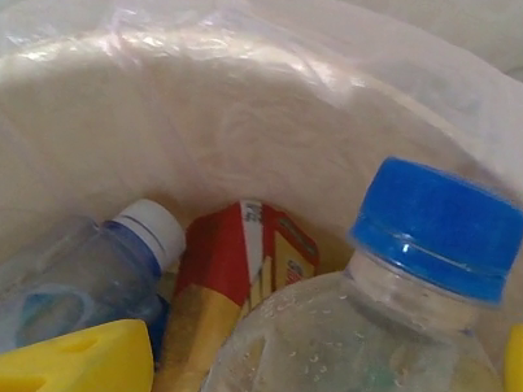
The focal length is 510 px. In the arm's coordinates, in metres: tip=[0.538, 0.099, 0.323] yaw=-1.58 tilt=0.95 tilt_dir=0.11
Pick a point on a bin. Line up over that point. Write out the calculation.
Bin: pixel (173, 83)
Spot straight below the gripper: (327, 350)
Error right in the image ≈ -0.053 m
Error up in the image ≈ 0.083 m
Image right, in the arm's axes = (cos(yaw), sin(yaw)) = (cos(-1.58), sin(-1.58)) = (-0.009, -1.000)
Image up, in the arm's axes = (-sin(yaw), cos(yaw)) = (1.000, -0.009)
Move = error right × image right + error up × image up = -0.053 × (-0.009, -1.000) + 0.083 × (1.000, -0.009) = (0.083, 0.052) m
Goal = tip + move = (0.538, 0.099) + (0.083, 0.052) = (0.621, 0.151) m
Distance to move = √(0.083² + 0.052²) = 0.098 m
Lined up to begin with (within 0.02 m)? 0.098 ≥ 0.02, so no
